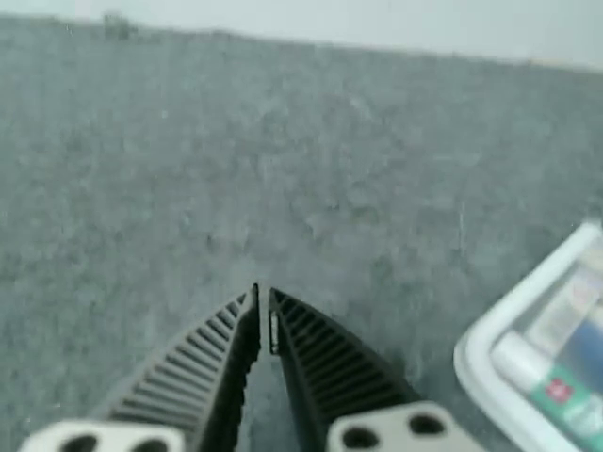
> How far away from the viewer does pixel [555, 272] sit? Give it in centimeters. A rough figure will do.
22 centimeters
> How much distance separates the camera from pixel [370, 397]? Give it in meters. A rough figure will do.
0.08 meters
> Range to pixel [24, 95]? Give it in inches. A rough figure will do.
12 inches
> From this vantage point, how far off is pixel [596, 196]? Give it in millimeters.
291 millimeters
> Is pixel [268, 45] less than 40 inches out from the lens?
yes
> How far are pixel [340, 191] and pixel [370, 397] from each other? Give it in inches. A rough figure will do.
8 inches
